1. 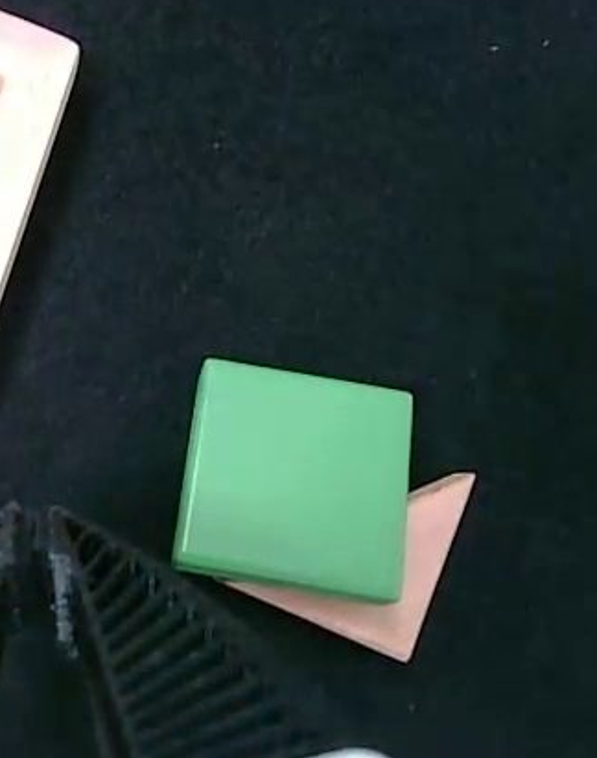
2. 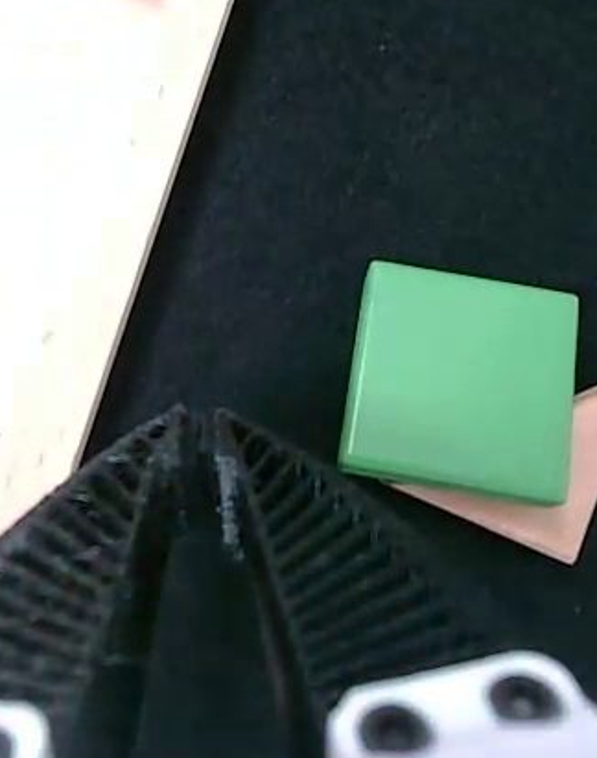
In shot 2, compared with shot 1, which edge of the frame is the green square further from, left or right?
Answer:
left
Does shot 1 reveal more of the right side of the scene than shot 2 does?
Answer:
yes
